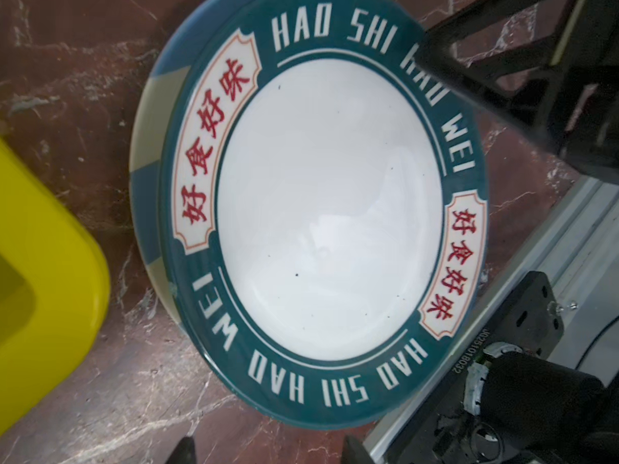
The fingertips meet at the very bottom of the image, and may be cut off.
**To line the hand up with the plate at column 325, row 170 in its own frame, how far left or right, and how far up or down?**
right 1.3 in, up 1.7 in

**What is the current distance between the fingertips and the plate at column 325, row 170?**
5.2 in

